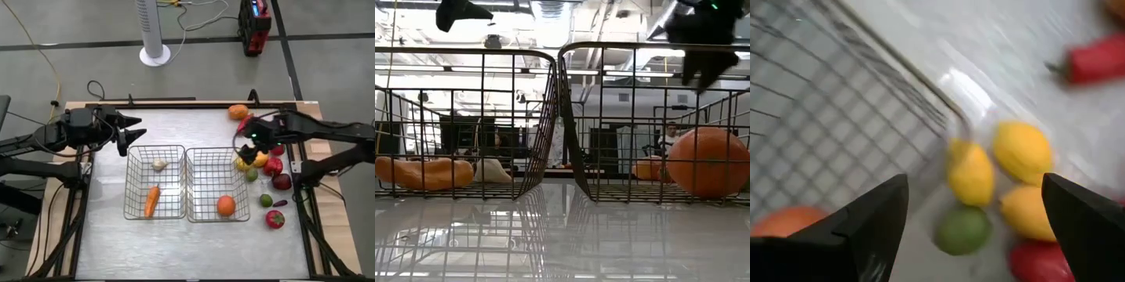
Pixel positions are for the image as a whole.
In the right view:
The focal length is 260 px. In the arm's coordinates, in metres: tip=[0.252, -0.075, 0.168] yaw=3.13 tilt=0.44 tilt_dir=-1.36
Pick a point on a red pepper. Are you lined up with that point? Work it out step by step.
Red pepper: at (1122, 53)
Going straight down, the gripper lands at: (977, 172)
Offset right in the picture: about 0.140 m
Offset up in the picture: about 0.117 m
Picture right, in the arm's axes = (cos(yaw), sin(yaw)) = (cos(3.13), sin(3.13)) = (-1.000, 0.012)
Picture up, in the arm's axes = (-sin(yaw), cos(yaw)) = (-0.012, -1.000)
Move = offset right * picture right + offset up * picture up = 0.140 * (-1.000, 0.012) + 0.117 * (-0.012, -1.000) = (-0.141, -0.115) m
Target = tip + move = (0.252, -0.075) + (-0.141, -0.115) = (0.111, -0.190) m
Distance to move = sqrt((-0.141)^2 + (-0.115)^2) = 0.182 m
Lined up (within 0.02 m)? 0.182 >= 0.02, so no
